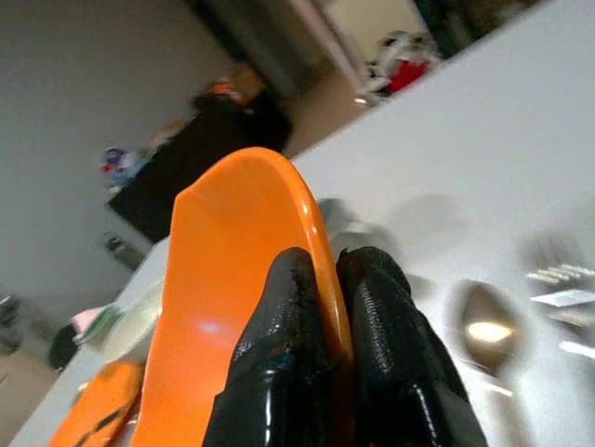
What distance separates the fork from the camera (inches)?

The camera sees the fork at a depth of 9.0 in.

Where along the depth axis is the spoon, counting from the camera (inches)?

The camera is separated from the spoon by 9.3 in.

